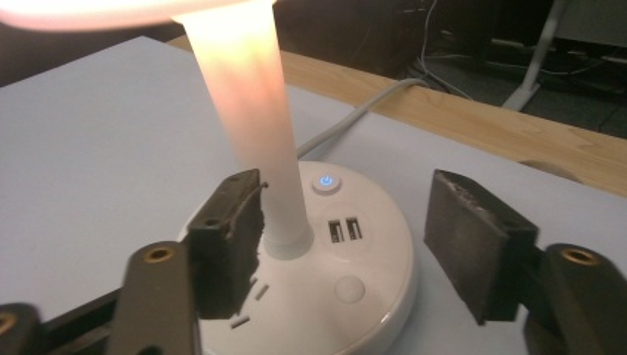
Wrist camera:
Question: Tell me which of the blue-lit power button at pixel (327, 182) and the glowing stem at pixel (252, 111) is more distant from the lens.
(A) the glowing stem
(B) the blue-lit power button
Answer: B

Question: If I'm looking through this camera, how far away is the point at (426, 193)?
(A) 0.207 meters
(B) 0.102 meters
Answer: A

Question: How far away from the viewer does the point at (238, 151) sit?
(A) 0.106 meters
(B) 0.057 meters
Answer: A

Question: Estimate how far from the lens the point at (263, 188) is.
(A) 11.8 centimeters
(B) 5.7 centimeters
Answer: A

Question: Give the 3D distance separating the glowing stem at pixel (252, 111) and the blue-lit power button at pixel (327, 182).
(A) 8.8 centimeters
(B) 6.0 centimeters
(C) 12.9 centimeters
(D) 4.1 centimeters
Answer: A

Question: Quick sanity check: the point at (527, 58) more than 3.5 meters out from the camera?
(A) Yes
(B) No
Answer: B

